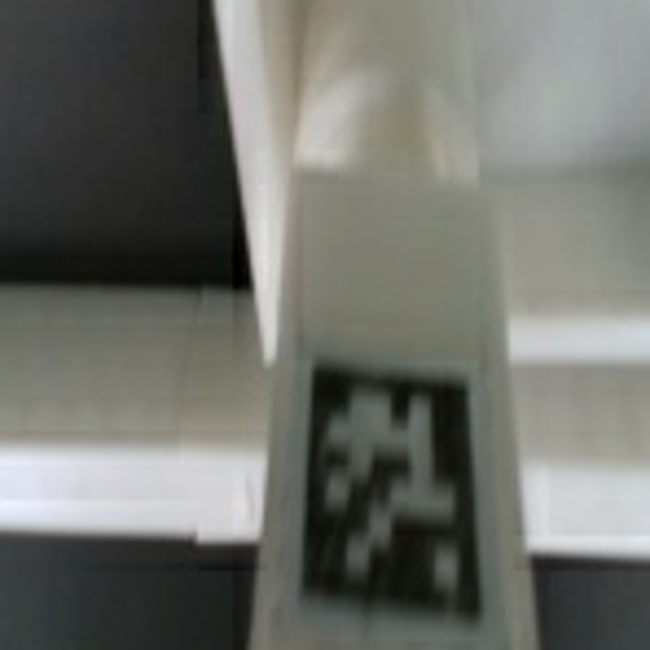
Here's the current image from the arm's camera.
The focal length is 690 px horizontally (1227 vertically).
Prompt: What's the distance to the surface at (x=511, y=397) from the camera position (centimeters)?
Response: Around 8.9 centimeters.

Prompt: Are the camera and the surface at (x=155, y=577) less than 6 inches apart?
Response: Nope

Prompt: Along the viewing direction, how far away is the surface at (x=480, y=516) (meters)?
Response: Roughly 0.081 meters from the viewpoint.

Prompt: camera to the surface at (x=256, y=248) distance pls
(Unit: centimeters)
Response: Close to 12.8 centimeters.

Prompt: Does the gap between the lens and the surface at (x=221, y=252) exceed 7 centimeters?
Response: Yep

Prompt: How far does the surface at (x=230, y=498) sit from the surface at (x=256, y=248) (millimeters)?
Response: About 50 millimeters.

